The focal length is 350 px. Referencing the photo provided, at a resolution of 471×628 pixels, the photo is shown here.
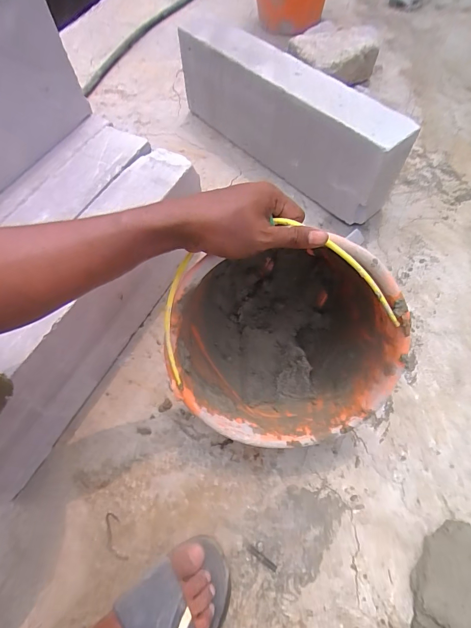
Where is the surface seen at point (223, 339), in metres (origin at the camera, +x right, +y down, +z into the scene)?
(-0.021, 0.043, 0.606)

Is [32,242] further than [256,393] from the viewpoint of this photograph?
No

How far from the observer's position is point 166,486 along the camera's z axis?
557 mm

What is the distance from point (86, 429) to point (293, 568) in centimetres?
38.7

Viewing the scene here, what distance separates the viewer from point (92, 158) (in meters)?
0.622

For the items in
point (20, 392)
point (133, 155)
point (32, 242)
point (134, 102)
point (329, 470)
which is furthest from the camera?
point (134, 102)

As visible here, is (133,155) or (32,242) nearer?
(32,242)

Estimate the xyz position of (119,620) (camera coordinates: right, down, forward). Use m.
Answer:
(-0.139, 0.368, 0.423)

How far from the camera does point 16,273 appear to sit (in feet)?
0.966

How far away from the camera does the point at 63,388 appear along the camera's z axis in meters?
0.543

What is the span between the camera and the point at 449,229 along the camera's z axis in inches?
30.23

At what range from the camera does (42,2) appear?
0.536 m

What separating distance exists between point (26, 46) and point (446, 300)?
0.831 meters

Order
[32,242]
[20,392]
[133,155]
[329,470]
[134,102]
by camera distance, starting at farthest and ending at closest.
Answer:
[134,102]
[133,155]
[329,470]
[20,392]
[32,242]

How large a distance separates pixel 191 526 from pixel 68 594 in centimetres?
18.6

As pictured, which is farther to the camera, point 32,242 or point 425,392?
point 425,392

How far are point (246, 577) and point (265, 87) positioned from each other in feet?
2.824

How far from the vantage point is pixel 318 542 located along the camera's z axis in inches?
20.29

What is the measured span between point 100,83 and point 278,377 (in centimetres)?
106.1

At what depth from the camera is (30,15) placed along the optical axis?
523 millimetres

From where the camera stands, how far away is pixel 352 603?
0.478m

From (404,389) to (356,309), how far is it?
186mm

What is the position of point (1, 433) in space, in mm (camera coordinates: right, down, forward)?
(-314, 160, 472)
